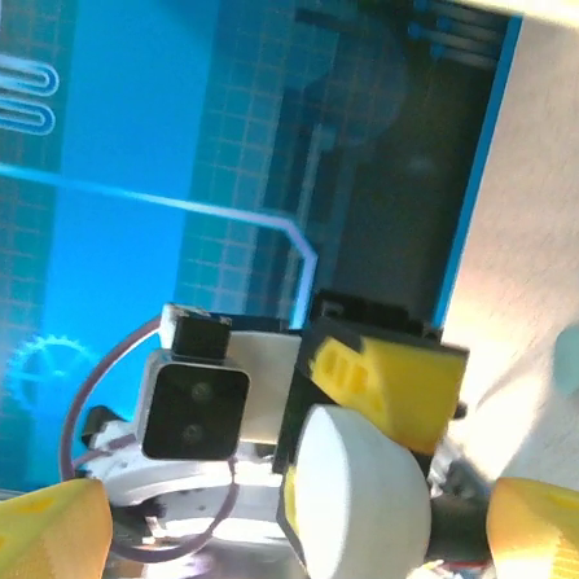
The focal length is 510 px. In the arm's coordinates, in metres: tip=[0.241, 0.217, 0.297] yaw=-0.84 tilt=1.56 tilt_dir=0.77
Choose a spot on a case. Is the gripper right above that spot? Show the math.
Case: pixel (363, 499)
Where the gripper would land: right of the picture
Offset right in the picture: about -0.017 m
Offset up in the picture: about 0.020 m
Picture right, in the arm's axes = (cos(yaw), sin(yaw)) = (cos(-0.84), sin(-0.84)) = (0.667, -0.745)
Picture up, in the arm's axes = (-sin(yaw), cos(yaw)) = (0.745, 0.667)
Move = offset right * picture right + offset up * picture up = -0.017 * (0.667, -0.745) + 0.020 * (0.745, 0.667) = (0.004, 0.026) m
New position = tip + move = (0.241, 0.217) + (0.004, 0.026) = (0.245, 0.243) m
Distance to move = sqrt(0.004^2 + 0.026^2) = 0.026 m
Lined up (within 0.02 m)? 0.026 >= 0.02, so no
